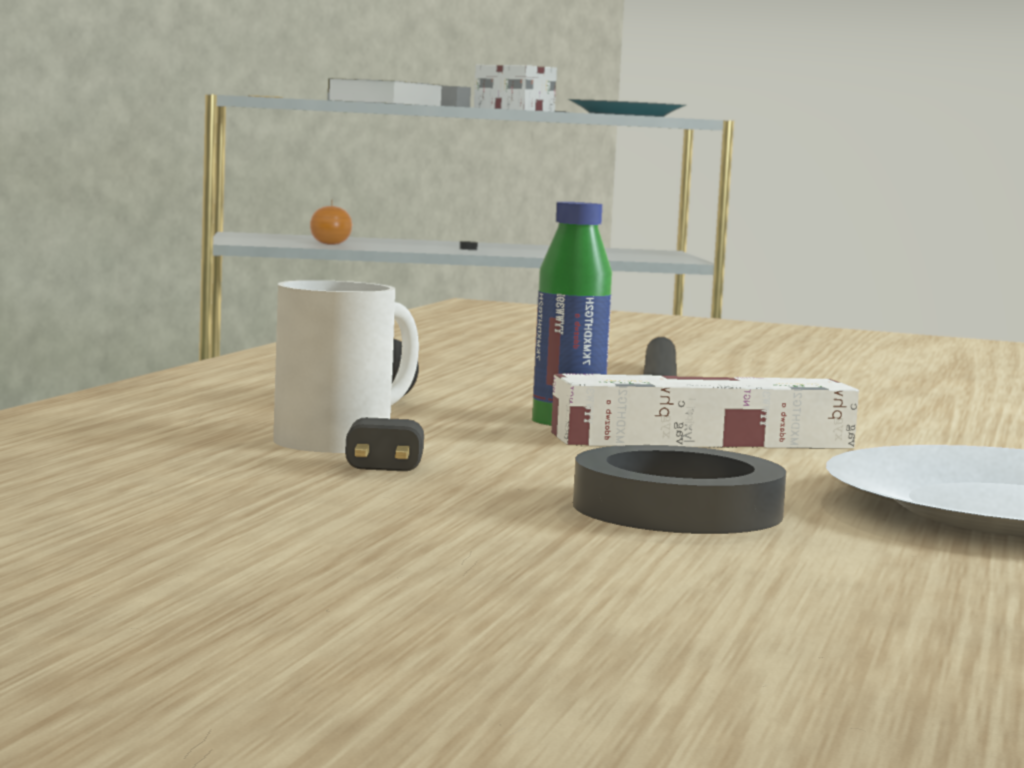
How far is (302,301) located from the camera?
3.370 ft

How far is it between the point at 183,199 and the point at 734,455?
4.298 meters

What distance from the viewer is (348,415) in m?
1.035

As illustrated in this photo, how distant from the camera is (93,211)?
190.85 inches

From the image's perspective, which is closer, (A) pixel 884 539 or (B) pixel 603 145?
(A) pixel 884 539

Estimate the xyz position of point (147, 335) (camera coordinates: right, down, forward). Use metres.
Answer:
(-1.020, -0.136, 5.048)

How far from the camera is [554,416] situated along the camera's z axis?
1.128m

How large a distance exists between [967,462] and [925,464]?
1.12 inches

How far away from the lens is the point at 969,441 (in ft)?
3.888

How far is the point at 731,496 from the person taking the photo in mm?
874

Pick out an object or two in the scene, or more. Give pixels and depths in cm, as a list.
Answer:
- bottle [571,304]: 115.0 cm
- charger [384,444]: 98.7 cm

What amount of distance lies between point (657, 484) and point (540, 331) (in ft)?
1.016

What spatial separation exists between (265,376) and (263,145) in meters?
4.075

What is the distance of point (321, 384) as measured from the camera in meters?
1.030

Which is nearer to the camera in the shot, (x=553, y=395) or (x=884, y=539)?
(x=884, y=539)

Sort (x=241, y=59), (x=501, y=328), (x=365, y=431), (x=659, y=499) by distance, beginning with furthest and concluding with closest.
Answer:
(x=241, y=59) > (x=501, y=328) > (x=365, y=431) > (x=659, y=499)

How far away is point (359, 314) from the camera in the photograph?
1.028 metres

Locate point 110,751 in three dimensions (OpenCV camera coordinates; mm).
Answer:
(-121, 110, 542)
